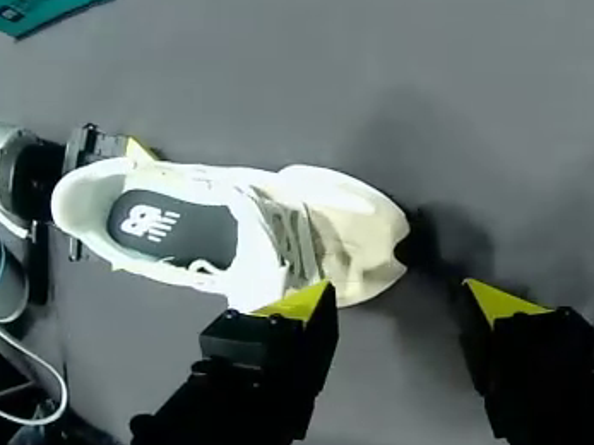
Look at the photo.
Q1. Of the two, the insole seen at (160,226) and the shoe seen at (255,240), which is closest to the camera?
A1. The shoe.

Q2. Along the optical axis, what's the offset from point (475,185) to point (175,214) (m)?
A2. 0.050m.

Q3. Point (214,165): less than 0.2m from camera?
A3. No.

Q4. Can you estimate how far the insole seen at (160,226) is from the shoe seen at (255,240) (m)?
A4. 0.128m.

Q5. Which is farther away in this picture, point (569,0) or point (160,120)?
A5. Point (160,120).

